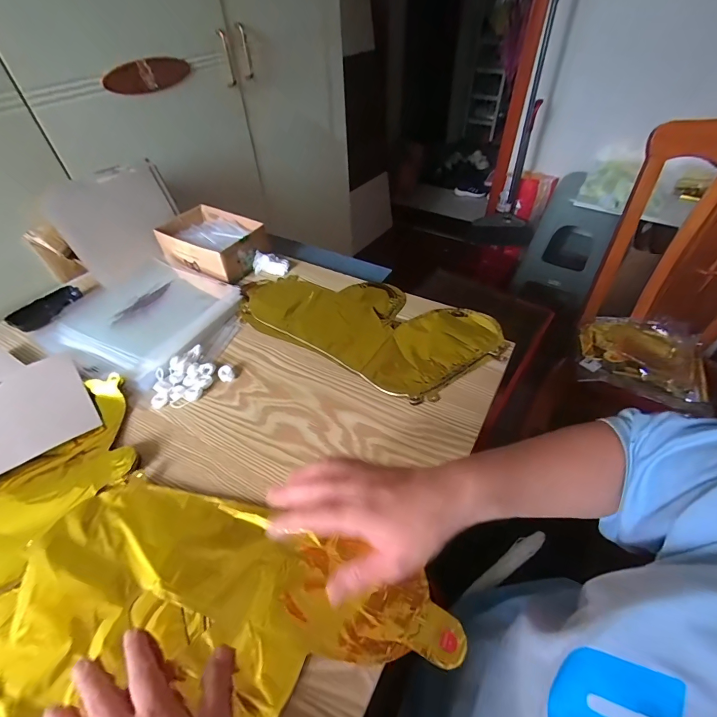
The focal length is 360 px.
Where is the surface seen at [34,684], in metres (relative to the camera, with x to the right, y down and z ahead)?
(-0.265, 0.268, 0.302)

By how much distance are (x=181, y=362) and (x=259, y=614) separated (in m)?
0.35

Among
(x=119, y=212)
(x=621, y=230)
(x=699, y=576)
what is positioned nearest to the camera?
(x=699, y=576)

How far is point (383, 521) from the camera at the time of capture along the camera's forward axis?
27.0 cm

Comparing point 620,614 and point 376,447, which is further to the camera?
point 376,447

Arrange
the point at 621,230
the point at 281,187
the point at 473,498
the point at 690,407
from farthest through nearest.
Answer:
the point at 281,187, the point at 621,230, the point at 690,407, the point at 473,498

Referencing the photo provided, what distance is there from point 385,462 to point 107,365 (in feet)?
1.40

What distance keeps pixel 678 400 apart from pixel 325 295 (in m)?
0.82

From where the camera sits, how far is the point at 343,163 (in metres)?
1.59

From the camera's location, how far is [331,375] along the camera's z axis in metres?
0.54

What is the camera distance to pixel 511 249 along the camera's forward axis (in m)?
2.33

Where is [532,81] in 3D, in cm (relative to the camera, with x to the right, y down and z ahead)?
(67.9, -107.9, 141.1)

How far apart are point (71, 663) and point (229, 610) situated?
0.13 m

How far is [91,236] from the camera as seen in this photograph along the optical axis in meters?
0.68

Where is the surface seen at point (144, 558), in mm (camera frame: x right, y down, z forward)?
(-212, 199, 365)

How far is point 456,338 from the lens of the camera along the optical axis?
0.57 m

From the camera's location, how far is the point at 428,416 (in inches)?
18.89

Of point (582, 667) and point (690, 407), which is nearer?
point (582, 667)

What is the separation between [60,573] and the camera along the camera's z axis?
361mm

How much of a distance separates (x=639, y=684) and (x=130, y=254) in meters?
0.88

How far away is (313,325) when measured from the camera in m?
0.60

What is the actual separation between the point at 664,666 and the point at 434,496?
0.15m

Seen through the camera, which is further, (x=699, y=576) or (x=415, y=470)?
(x=415, y=470)
